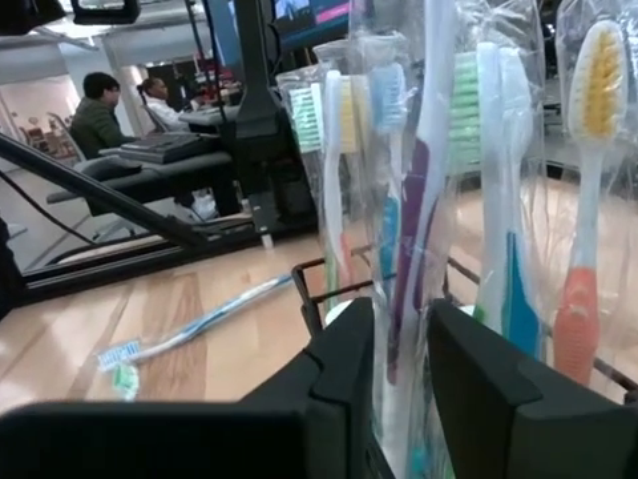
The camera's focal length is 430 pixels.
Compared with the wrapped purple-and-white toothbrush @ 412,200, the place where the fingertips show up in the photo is lower.
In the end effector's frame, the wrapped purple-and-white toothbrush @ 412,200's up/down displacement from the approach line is 2.8 cm up.
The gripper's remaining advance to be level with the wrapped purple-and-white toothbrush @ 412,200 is 0.5 cm.
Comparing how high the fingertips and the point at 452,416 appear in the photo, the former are higher.
